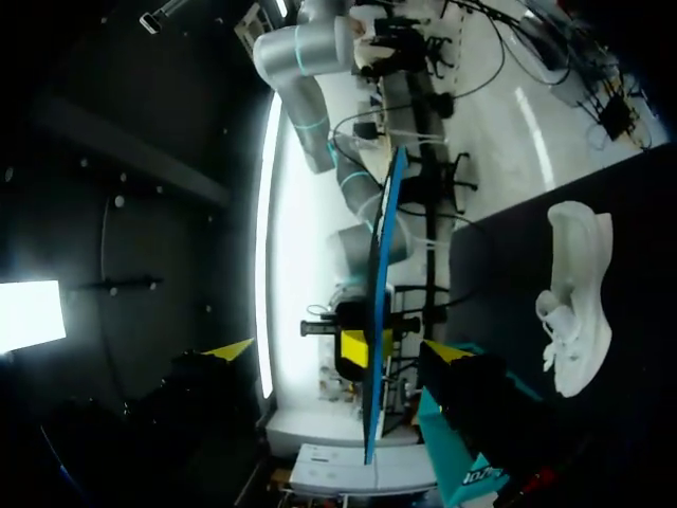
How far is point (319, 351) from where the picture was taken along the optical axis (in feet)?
10.535

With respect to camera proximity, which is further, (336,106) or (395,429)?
(336,106)

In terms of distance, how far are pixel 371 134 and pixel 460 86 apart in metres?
1.500

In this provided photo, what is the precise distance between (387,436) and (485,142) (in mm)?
3942

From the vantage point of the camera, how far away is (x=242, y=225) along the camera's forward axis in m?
3.054

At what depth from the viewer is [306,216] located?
329.8cm

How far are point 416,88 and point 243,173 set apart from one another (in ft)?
11.096

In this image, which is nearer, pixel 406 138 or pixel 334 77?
pixel 406 138

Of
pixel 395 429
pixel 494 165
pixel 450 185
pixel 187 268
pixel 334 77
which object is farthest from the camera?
pixel 334 77

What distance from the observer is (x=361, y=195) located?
1.650 feet

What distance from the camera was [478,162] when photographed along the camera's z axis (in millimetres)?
1632

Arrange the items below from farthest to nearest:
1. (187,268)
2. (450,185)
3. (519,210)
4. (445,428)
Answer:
(187,268), (450,185), (445,428), (519,210)

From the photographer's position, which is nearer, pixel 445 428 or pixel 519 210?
pixel 519 210

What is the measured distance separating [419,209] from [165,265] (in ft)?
11.453

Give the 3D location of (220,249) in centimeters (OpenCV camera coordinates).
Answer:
(-180.5, -16.2, 305.3)

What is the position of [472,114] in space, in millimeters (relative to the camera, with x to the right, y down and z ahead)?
(1289, -1409, 1545)

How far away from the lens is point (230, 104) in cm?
287.2

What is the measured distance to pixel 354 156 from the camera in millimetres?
596

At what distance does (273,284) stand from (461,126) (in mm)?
3334

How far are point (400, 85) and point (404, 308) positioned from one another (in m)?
3.917

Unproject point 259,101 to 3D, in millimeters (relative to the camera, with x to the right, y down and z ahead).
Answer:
(-1447, -2878, 3112)

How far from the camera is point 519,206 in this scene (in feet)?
1.250

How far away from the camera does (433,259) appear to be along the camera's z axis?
308.0 cm
